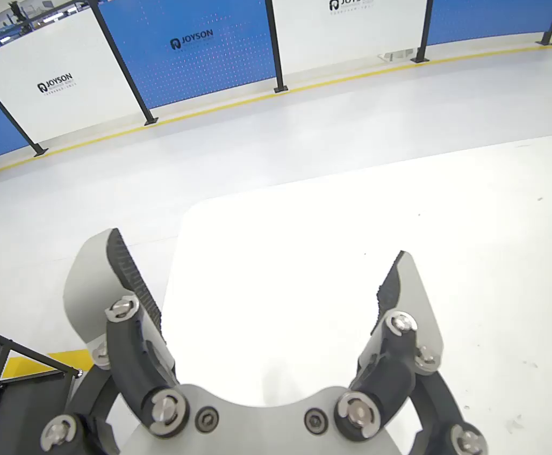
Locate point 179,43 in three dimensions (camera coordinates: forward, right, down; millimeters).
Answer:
(2261, -861, -1647)

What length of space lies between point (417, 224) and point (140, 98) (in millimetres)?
2971

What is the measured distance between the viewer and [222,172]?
1.831 metres

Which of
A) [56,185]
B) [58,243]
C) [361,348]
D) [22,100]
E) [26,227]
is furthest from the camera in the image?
[22,100]

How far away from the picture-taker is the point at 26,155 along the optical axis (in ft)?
8.981

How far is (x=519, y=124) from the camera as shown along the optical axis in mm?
1716

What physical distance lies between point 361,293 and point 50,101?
3471 mm

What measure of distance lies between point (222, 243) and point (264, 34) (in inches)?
100.58

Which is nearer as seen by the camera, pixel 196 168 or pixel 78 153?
pixel 196 168

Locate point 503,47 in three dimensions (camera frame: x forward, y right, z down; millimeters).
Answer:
(2633, 2353, -1868)

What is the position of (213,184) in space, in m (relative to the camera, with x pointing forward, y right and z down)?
(1.747, -0.424, -0.292)

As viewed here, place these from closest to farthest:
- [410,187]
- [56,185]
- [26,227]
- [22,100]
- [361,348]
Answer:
1. [361,348]
2. [410,187]
3. [26,227]
4. [56,185]
5. [22,100]

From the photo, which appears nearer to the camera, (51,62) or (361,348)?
(361,348)

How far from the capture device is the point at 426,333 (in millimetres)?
89

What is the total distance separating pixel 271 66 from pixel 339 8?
0.724 meters

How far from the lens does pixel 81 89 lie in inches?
94.81

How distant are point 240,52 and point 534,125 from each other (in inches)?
91.66

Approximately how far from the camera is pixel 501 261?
12.51 inches

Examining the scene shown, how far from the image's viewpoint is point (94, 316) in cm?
8.6

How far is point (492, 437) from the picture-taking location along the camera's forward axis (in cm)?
20.0

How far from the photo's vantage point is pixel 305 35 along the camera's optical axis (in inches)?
91.69

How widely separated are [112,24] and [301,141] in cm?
195.0

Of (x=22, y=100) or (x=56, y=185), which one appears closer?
(x=56, y=185)
